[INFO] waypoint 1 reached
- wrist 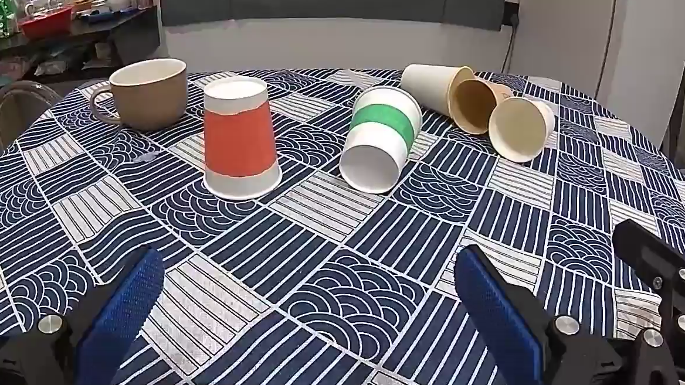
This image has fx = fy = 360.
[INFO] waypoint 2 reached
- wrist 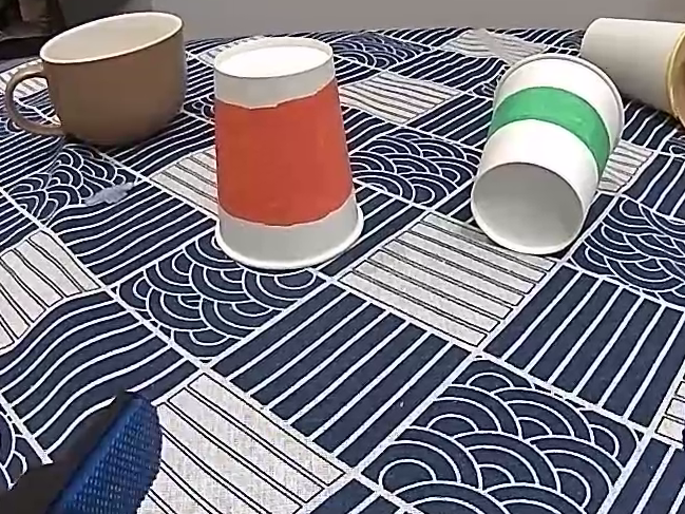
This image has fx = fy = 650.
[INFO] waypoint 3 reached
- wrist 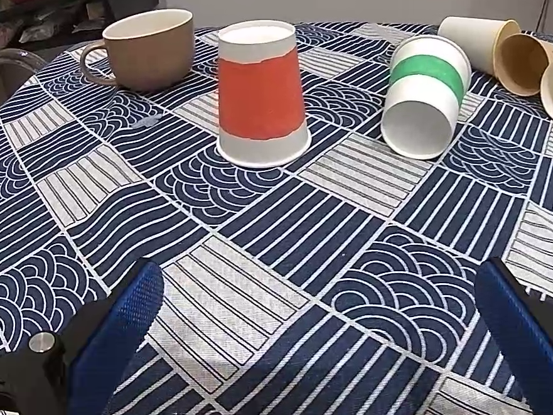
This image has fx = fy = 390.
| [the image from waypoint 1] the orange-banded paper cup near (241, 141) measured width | 60 millimeters |
